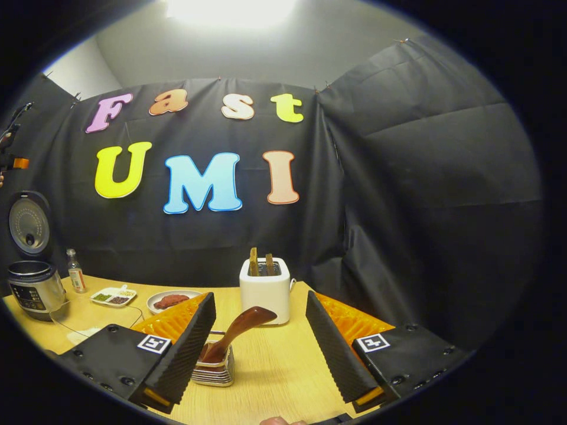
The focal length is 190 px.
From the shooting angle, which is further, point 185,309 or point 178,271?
point 178,271

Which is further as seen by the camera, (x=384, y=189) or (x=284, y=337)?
(x=384, y=189)

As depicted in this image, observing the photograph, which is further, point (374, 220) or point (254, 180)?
point (254, 180)

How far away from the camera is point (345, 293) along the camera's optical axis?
790 mm

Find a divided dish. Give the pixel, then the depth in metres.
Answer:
(113, 296), 0.390 metres

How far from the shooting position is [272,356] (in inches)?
10.67

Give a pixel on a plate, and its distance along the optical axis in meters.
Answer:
(153,300), 0.447 meters

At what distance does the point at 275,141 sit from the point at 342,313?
0.98 m

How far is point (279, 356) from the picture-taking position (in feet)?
0.90

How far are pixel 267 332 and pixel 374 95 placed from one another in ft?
3.65

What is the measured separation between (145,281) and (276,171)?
0.87 metres

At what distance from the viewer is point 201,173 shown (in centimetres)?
78.8

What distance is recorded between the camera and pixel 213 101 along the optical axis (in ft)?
2.78

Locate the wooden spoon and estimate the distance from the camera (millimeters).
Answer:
(236, 333), 180 millimeters

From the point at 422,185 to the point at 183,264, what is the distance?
1.01 m

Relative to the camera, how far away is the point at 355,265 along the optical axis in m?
0.76

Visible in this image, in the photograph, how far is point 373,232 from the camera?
2.436ft

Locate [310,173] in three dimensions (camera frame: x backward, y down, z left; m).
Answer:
(-0.962, -0.227, -0.146)

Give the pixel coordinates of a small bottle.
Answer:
(73, 271)

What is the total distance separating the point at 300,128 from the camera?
1.00m

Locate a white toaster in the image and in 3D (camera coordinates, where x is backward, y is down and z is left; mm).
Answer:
[265, 289], at (-388, 194, 36)

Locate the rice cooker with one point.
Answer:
(31, 283)

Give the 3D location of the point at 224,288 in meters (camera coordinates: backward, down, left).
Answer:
(-0.676, 0.346, 0.231)
